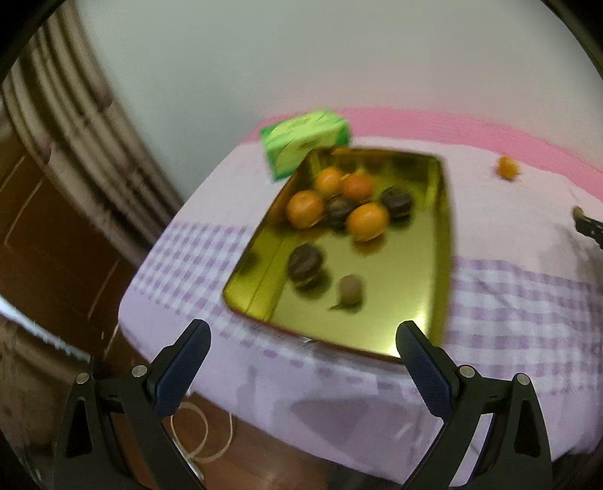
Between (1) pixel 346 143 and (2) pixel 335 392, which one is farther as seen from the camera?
(1) pixel 346 143

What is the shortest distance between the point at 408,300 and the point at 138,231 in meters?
1.126

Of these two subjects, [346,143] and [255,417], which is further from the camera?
[346,143]

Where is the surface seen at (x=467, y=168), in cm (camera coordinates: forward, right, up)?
(27.0, 25.0, 13.2)

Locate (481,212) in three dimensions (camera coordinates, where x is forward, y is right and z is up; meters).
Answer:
(0.220, 0.220, 0.053)

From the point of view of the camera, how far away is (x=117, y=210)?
764 millimetres

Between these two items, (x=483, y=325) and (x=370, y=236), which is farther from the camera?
(x=370, y=236)

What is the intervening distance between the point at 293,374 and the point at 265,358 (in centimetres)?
3.0

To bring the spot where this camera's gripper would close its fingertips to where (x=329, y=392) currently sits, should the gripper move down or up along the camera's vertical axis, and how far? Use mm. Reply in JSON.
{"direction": "down", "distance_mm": 76}

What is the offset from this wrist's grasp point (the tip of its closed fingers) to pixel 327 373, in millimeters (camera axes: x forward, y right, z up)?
(43, 21, -63)

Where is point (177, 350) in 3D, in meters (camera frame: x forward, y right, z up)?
(0.075, -0.049, -0.037)

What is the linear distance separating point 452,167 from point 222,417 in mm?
898

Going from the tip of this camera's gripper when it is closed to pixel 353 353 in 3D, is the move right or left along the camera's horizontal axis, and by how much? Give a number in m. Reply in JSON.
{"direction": "right", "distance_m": 0.033}

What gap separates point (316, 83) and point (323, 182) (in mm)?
360

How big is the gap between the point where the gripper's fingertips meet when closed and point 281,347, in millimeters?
84

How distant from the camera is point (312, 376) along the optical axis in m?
0.175

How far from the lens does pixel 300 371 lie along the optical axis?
0.180m

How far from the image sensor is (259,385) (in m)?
0.180

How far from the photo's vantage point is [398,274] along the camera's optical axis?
0.210 meters

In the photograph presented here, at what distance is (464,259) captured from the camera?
0.640 feet

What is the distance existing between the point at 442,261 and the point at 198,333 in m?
0.211

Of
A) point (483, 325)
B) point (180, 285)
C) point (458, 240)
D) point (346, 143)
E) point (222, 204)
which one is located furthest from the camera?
point (222, 204)

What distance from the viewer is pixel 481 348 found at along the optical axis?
0.469 feet

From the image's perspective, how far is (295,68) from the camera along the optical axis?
41.8 centimetres

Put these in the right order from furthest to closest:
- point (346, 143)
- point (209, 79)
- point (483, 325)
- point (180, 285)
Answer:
1. point (209, 79)
2. point (346, 143)
3. point (180, 285)
4. point (483, 325)

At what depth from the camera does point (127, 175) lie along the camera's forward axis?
0.764 metres

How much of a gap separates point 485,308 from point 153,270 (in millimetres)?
428
